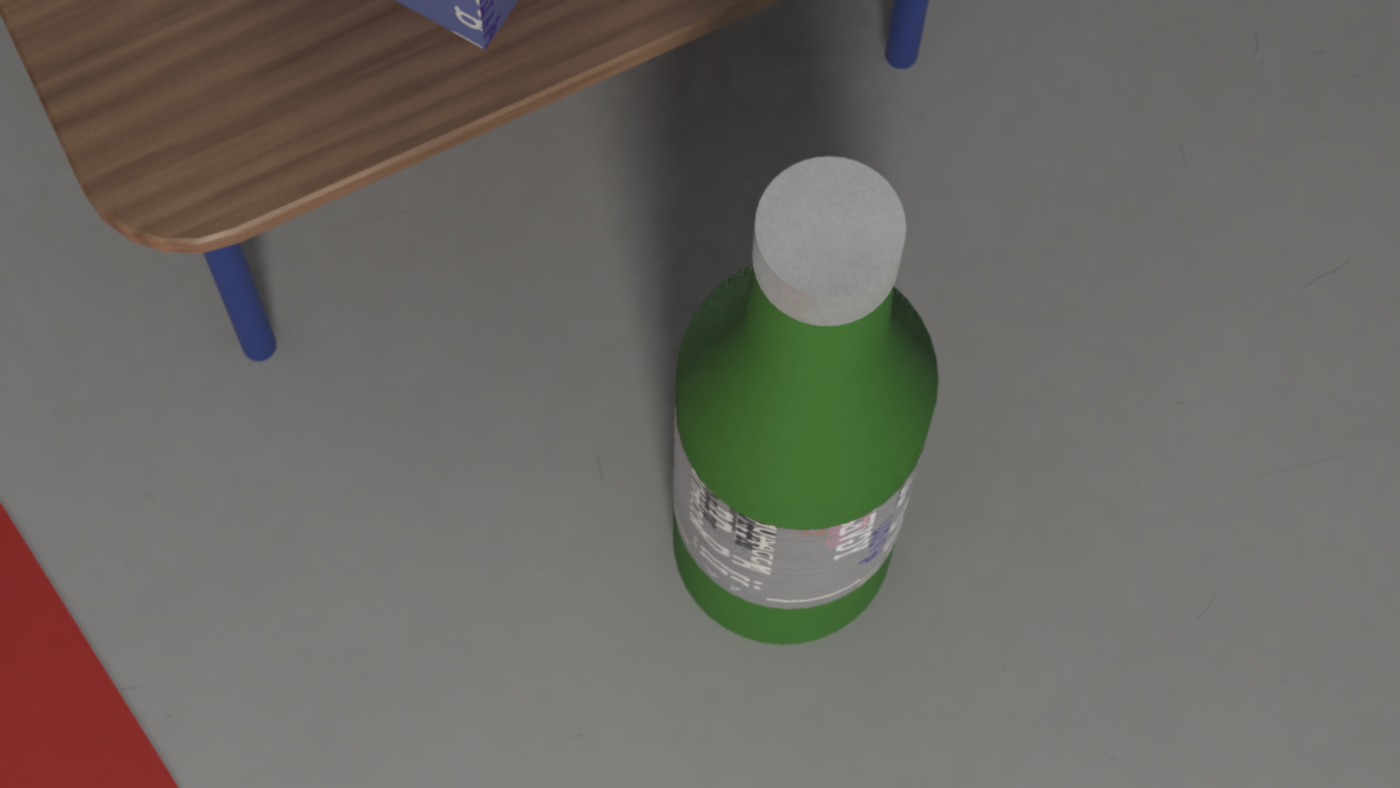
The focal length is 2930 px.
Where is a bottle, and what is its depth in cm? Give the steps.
Location: (802, 411)
Edges: (677, 365), (926, 434)
Span in the image = √((926 - 677)² + (434 - 365)²) = 258 px
Physical span ≈ 5.9 cm
Depth = focal length × physical span / span in the image = 2930 × 5.9 / 258 = 67.0 cm
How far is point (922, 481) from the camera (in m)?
0.806
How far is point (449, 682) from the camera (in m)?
0.787
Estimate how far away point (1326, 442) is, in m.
0.812
